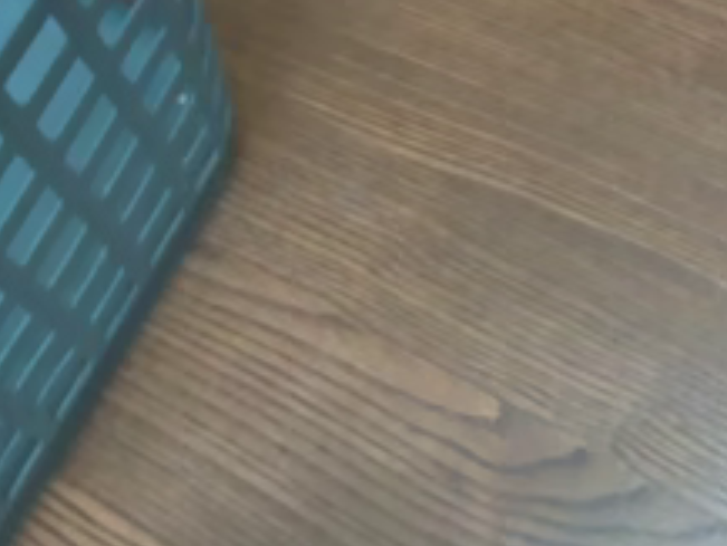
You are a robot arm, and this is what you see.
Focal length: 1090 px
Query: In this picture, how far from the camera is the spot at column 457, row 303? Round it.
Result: Looks like 48 cm.
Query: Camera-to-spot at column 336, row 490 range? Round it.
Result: About 46 cm from the camera.
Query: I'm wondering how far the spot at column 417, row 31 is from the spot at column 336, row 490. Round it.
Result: About 23 cm.
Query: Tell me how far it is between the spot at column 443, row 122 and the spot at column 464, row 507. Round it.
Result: 18 cm
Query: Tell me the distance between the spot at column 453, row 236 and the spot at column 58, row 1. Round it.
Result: About 22 cm, straight-line.
